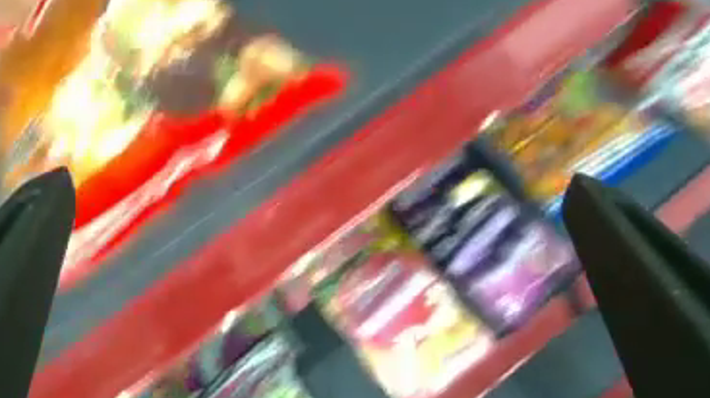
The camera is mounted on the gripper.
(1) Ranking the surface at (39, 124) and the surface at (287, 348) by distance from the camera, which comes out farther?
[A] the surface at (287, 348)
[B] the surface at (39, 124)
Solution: [A] the surface at (287, 348)
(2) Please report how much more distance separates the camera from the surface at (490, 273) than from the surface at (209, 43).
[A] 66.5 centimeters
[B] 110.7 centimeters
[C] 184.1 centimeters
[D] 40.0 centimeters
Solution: [D] 40.0 centimeters
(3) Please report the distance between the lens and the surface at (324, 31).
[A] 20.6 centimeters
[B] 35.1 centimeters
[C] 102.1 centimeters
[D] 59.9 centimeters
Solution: [B] 35.1 centimeters
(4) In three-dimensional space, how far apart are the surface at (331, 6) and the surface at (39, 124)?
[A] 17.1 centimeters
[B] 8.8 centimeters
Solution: [A] 17.1 centimeters
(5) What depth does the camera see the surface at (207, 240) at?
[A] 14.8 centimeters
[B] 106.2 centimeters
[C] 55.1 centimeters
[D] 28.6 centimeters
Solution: [D] 28.6 centimeters
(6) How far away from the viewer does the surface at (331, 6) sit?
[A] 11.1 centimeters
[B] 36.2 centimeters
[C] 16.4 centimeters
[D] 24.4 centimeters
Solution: [B] 36.2 centimeters
